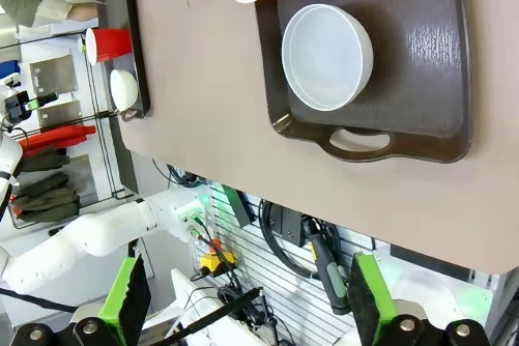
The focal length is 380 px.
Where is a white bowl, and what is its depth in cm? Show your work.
Pixel: (326, 45)
Opposite edges: (327, 5), (327, 110)
Size in the image = 110 − 5 = 105 px
True size ≈ 11.3 cm
Distance from the camera = focal length × true size / size in the image = 380 × 11.3 / 105 = 40.9 cm
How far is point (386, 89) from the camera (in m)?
0.38
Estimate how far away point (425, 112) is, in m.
0.35
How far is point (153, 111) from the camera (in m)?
0.93
